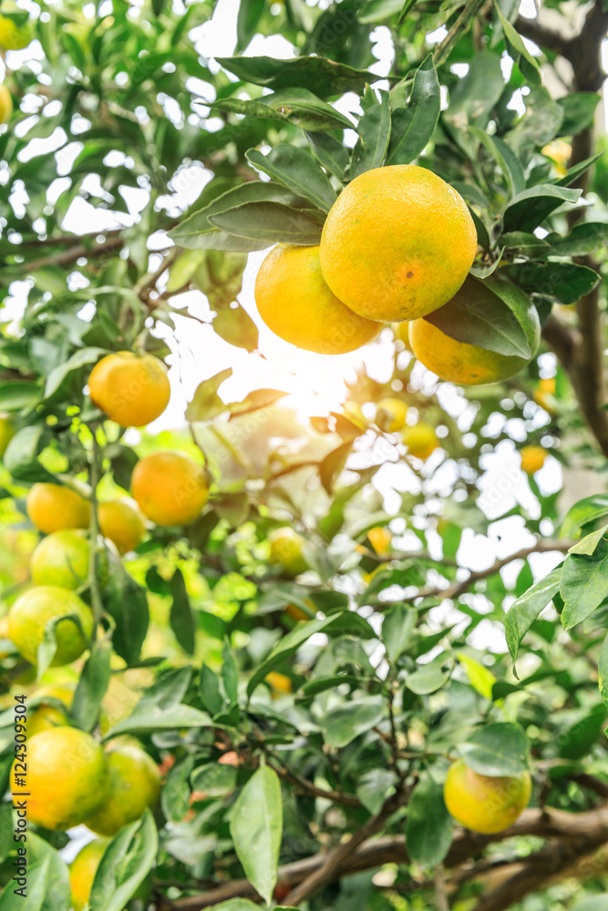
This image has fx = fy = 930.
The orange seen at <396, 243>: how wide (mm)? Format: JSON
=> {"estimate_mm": 68}
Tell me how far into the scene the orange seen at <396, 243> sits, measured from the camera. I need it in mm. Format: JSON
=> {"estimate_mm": 398}
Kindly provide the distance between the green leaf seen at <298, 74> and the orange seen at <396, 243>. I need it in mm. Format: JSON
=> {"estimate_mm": 124}
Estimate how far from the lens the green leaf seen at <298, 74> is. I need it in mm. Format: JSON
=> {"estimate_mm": 460}
